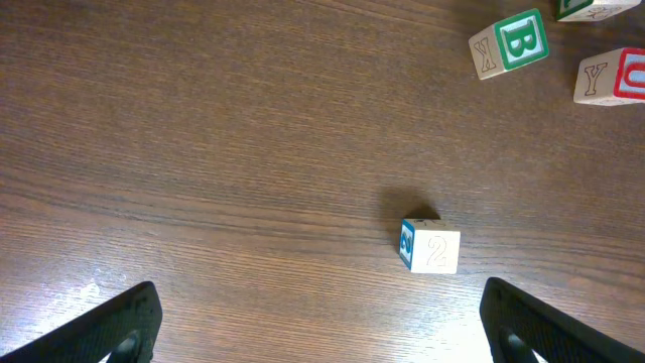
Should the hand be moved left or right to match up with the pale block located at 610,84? I'd say right.
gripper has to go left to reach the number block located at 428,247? No
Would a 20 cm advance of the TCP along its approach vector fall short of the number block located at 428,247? No
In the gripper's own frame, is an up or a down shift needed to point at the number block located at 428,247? Shift down.
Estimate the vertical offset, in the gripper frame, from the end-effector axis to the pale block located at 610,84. Move 3.8 cm up.
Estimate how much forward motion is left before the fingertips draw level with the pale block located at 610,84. 14.3 cm ahead.
